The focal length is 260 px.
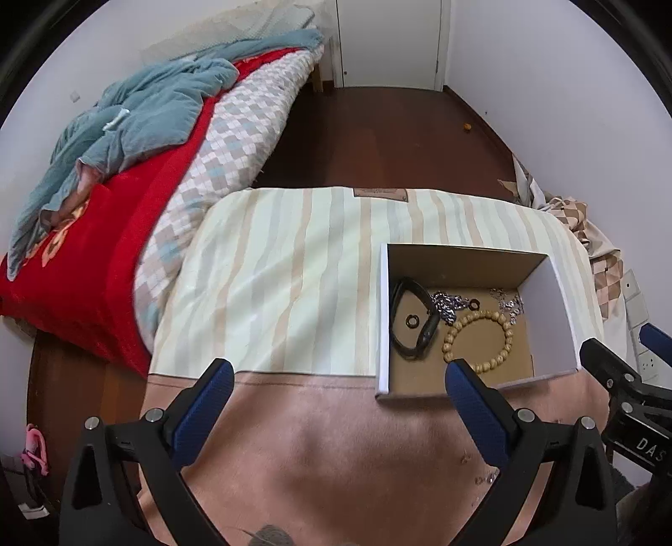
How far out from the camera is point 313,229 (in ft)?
1.00

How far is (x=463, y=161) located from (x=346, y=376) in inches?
50.93

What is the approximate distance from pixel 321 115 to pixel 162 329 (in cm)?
161.4

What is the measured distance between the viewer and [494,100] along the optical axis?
40.21 inches

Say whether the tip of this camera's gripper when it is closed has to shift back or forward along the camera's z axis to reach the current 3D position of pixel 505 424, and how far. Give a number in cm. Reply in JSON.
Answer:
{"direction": "back", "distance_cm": 7.2}

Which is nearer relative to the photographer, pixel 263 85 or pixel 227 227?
pixel 227 227

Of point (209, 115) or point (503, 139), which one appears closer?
point (209, 115)

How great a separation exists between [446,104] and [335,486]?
219.6 cm

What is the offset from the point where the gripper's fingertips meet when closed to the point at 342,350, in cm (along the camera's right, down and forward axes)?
(0.5, 2.6, 10.7)

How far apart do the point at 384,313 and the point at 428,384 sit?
0.311ft

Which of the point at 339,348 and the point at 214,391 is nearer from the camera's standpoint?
the point at 214,391

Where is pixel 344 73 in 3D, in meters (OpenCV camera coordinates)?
(0.048, -1.736, 1.582)

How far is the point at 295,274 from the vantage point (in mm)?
276

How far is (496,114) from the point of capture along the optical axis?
1.05m

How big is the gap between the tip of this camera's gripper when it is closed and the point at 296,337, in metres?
0.11

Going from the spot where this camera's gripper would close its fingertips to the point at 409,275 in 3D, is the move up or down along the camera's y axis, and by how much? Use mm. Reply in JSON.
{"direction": "up", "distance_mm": 44}

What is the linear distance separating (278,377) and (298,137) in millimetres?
1381

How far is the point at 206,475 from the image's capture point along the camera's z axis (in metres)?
0.17

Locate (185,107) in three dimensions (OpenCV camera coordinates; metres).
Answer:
(-0.344, -0.401, 0.401)

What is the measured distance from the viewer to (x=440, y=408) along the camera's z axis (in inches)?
8.01

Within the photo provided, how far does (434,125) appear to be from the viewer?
128.6 centimetres

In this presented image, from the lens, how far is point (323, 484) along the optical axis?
17.7 cm

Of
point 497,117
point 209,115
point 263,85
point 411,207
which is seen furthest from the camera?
point 497,117

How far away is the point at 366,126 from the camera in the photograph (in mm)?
1284

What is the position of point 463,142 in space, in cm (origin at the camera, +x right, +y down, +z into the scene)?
(71.4, -81.7, 118.5)

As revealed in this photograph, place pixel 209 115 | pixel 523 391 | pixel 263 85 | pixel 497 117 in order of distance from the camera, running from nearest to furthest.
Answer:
pixel 523 391 < pixel 209 115 < pixel 263 85 < pixel 497 117

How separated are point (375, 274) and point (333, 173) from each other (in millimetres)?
934
